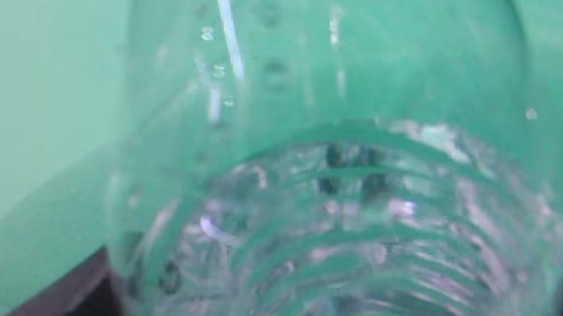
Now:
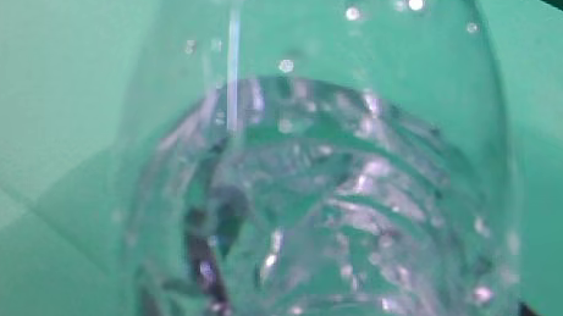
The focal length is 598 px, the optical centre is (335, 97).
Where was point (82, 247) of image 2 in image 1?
[3, 301]
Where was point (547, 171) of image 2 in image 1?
[484, 81]
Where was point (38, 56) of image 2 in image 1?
out of view
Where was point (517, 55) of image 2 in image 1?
[427, 1]
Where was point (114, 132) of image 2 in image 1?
[23, 188]
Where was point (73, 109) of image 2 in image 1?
out of view
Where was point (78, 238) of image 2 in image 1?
out of view
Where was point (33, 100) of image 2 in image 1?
out of view
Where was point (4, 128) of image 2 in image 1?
out of view
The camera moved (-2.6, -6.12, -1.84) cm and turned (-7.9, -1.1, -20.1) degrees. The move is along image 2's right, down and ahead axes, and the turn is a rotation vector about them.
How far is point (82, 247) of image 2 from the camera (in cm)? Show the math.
Match in image 1: (3, 301)
Lens distortion: small
With the camera's turn undone = (3, 301) rotated by (7.9, 1.1, 20.1) degrees = (-9, 94)
Disparity in y = 94 - 247 = -153 px
Pixels from centre = 94 - 97 = -3 px
Depth = (focal length × move down - pixels from centre × move ahead) / disparity = (598 × (-6.12) - (-3) × (-1.84)) / (-153) = (-3659.76 - 5.52) / (-153) = -3665.28 / (-153) = 24.0 cm
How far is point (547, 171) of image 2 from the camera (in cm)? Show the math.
Match in image 1: (484, 81)
Lens distortion: small
With the camera's turn undone = (484, 81) rotated by (7.9, 1.1, 20.1) degrees = (508, 54)
Disparity in y = 54 - 171 = -117 px
Pixels from centre = 54 - 97 = -43 px
Depth = (focal length × move down - pixels from centre × move ahead) / disparity = (598 × (-6.12) - (-43) × (-1.84)) / (-117) = (-3659.76 - 79.12) / (-117) = -3738.88 / (-117) = 32.0 cm
